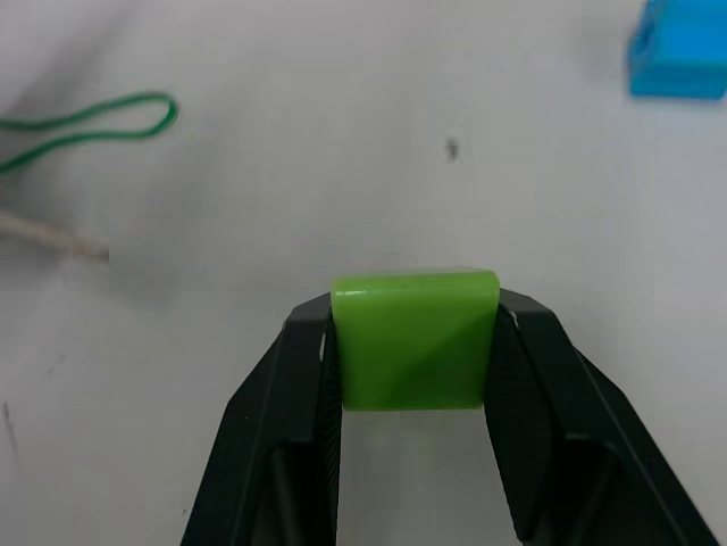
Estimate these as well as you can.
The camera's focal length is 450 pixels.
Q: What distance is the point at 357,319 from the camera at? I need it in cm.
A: Approximately 8.0 centimeters
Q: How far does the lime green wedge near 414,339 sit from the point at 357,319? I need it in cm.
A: Approximately 1.1 centimeters
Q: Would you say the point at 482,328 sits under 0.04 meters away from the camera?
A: Nope
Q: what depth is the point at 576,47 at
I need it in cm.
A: Approximately 16.1 centimeters
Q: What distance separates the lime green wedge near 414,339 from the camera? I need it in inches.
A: Approximately 3.2 inches
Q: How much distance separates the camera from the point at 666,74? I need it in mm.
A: Approximately 140 millimeters
